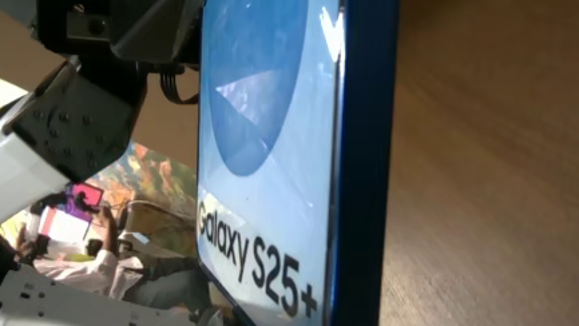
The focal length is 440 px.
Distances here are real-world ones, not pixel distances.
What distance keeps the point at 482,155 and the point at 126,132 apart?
349 millimetres

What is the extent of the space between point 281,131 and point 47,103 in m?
0.232

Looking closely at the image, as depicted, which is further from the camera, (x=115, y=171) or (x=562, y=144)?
(x=115, y=171)

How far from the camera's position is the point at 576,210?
354 millimetres

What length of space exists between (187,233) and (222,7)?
2.705 metres

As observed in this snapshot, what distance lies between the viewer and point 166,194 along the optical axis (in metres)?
2.806

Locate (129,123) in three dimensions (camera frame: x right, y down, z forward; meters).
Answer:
(-0.099, -0.024, 0.258)

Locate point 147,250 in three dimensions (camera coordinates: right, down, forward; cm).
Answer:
(-80.3, 49.7, 237.2)

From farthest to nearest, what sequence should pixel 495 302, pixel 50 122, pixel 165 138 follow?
pixel 165 138, pixel 495 302, pixel 50 122

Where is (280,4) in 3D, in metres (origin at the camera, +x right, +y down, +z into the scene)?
(-0.002, -0.026, 0.072)

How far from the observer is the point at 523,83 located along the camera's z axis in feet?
1.477

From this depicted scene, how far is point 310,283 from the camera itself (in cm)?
6.1

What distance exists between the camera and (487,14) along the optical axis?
541mm

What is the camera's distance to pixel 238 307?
0.275 feet

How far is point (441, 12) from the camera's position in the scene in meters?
0.623

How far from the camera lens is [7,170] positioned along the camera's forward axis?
27.4cm

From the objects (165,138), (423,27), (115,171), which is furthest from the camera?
(115,171)

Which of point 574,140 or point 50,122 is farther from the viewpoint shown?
point 574,140

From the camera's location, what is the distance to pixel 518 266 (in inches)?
14.66

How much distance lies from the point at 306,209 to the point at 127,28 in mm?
98

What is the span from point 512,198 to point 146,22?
1.224ft

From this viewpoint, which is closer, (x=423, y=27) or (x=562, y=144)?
(x=562, y=144)

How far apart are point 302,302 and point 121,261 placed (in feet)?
7.568
